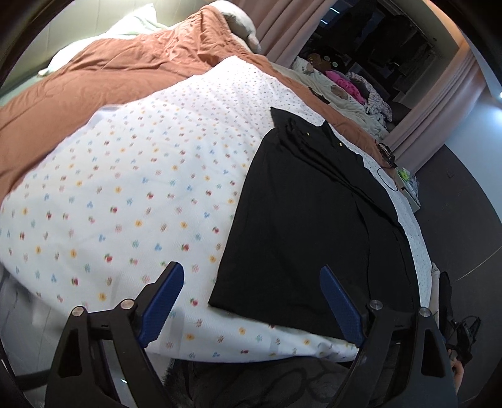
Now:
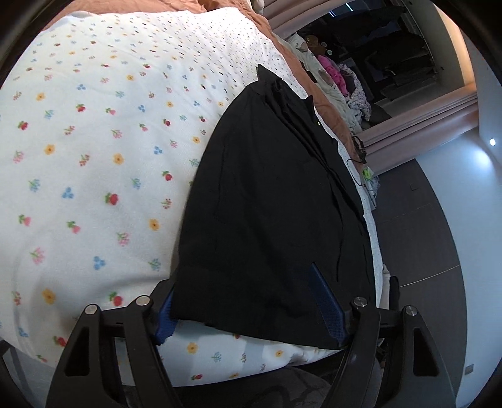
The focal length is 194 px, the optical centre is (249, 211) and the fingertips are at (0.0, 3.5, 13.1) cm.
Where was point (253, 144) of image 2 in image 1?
[274, 193]
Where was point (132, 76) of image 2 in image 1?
[176, 166]
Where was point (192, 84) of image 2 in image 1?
[219, 156]
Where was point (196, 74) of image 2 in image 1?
[219, 146]
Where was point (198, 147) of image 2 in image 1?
[232, 205]
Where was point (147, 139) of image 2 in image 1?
[198, 208]
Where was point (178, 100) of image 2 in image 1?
[212, 173]
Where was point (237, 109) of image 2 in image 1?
[256, 166]
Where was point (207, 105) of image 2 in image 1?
[234, 170]
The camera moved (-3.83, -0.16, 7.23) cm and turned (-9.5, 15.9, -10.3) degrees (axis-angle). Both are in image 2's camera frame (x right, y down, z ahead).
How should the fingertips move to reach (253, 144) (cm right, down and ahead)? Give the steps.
In image 1: (274, 193)
Lens distortion: small
Corrected for the turn = (274, 193) rotated by (9.5, -15.9, 10.3) degrees = (226, 160)
Shift in x = 226 - 253 = -27 px
Pixels from centre = 226 - 249 = -23 px
Depth = (focal length × move right - pixels from centre × move ahead) / shift = (194 × (-3.83) - (-23) × 7.23) / (-27) = (-743.02 - (-166.29)) / (-27) = -576.73 / (-27) = 21.4 cm
Right of the camera ≈ 0.5 cm
Down from the camera ≈ -7.7 cm
Offset = (right, down, depth) - fingertips = (0.5, -7.7, 21.4) - (0.0, 3.5, 13.1) = (0.5, -11.2, 8.3) cm
Would closing now pinch that exact spot? no
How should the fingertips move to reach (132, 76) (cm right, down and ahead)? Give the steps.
In image 1: (176, 166)
Lens distortion: too large to triangulate
Depth ≈ 11.1 cm
Right of the camera ≈ -10.0 cm
Down from the camera ≈ -11.4 cm
Offset = (right, down, depth) - fingertips = (-10.0, -11.4, 11.1) - (0.0, 3.5, 13.1) = (-10.0, -14.9, -2.0) cm
Would closing now pinch that exact spot? no
